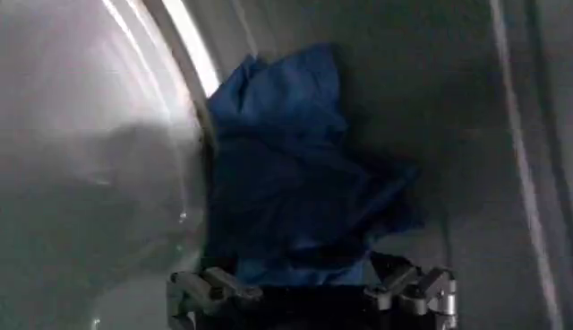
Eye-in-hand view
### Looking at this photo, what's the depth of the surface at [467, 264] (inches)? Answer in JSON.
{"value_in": 9.5}

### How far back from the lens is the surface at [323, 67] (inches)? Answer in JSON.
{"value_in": 9.6}

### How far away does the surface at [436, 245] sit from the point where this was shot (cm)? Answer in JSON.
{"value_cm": 25.1}

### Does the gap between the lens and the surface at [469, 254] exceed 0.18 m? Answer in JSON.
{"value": true}

